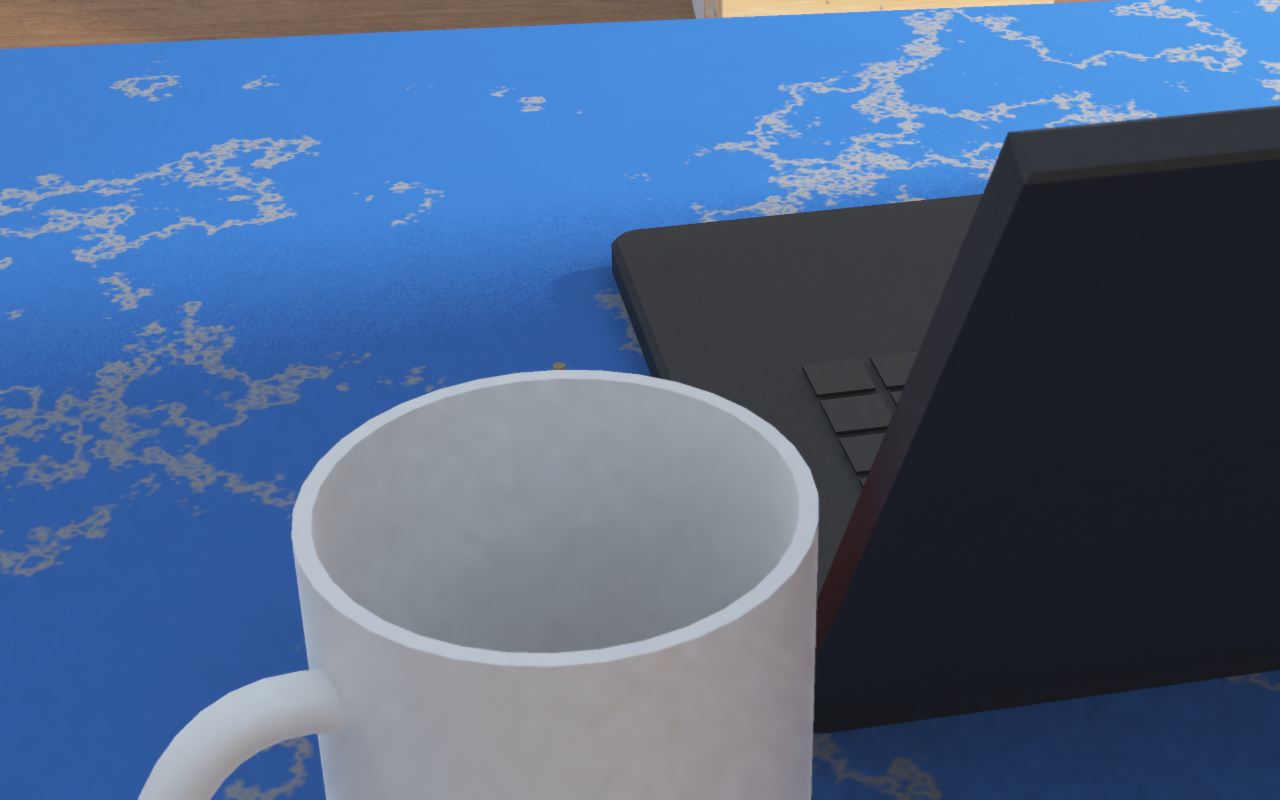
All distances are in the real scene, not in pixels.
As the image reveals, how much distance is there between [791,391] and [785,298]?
5.2 centimetres

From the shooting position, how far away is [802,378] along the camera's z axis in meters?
0.55

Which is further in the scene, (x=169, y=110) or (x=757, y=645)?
(x=169, y=110)

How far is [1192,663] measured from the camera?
1.486ft

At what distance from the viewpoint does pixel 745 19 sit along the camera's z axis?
0.82 m

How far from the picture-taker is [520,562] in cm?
37.7

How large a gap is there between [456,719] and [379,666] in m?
0.01

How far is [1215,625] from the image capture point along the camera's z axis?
0.43 meters

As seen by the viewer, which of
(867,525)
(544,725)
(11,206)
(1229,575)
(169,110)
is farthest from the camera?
(169,110)

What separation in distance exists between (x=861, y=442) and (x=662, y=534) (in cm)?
16.3

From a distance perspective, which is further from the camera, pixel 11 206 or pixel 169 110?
pixel 169 110

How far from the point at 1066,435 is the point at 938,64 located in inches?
18.23

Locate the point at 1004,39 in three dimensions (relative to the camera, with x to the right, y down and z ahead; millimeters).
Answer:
(139, -138, 792)

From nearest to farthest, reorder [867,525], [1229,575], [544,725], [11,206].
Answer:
[544,725] → [867,525] → [1229,575] → [11,206]

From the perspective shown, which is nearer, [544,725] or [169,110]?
[544,725]

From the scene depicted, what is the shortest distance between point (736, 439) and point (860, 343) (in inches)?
8.92

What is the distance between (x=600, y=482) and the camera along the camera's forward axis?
369mm

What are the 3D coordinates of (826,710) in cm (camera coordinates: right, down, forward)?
(3.9, 6.6, 43.9)

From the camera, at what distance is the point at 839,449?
524 millimetres

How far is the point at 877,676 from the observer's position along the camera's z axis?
1.391 ft

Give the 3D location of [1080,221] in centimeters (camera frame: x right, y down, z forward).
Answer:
(5.7, -2.3, 26.9)

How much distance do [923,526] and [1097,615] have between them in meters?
0.07

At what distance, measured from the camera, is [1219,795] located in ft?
1.41
